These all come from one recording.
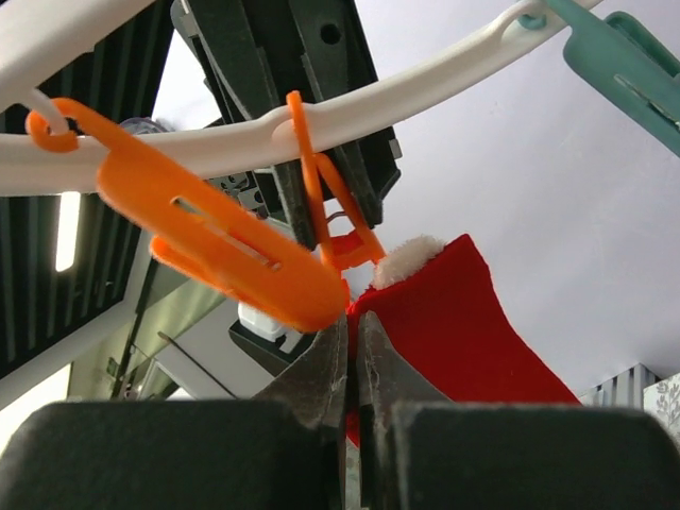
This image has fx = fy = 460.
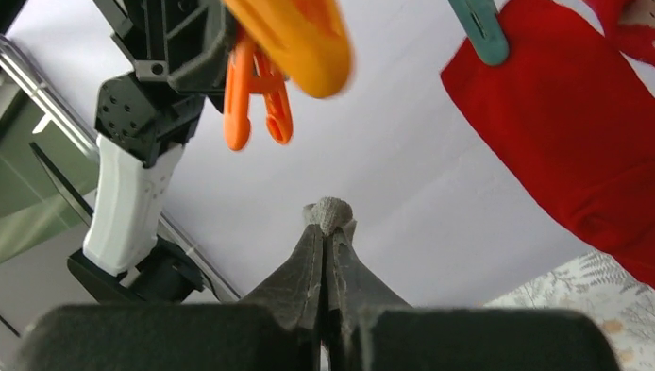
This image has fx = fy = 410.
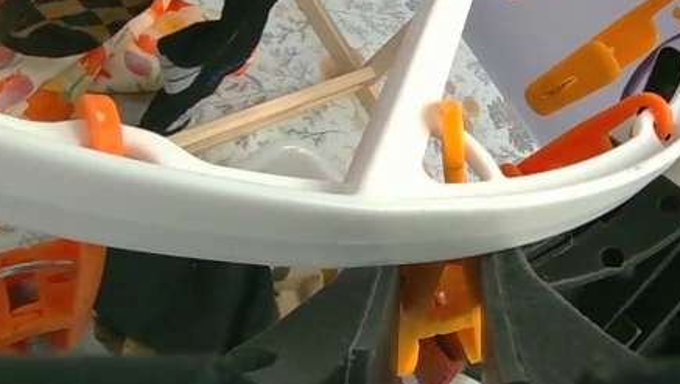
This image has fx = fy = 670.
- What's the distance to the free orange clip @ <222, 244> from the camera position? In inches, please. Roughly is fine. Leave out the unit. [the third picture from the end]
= 4
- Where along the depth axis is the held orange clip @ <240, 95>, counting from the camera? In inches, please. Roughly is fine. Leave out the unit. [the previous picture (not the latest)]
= 6
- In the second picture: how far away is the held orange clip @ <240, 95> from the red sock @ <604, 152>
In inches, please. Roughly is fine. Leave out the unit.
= 7
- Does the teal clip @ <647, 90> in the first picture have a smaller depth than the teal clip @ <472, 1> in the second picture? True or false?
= True
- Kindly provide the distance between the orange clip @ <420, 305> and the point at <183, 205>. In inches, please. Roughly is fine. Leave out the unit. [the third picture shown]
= 2
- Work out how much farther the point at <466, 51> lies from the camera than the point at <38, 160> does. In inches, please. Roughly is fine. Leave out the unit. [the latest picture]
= 32
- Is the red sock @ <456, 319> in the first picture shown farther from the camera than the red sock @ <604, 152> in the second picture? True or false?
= False
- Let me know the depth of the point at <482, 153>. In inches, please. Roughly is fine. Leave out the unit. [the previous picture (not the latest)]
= 25
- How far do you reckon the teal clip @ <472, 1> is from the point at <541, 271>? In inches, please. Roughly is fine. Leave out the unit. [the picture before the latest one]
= 23
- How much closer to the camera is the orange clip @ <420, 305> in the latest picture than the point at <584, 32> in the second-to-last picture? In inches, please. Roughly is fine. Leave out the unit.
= 2
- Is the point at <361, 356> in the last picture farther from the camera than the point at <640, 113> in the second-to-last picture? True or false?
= False
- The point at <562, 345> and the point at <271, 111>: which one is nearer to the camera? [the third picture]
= point at <562, 345>
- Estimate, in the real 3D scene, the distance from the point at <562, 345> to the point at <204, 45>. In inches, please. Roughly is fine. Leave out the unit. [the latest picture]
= 16
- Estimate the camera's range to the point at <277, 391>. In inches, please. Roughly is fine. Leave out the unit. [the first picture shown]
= 3
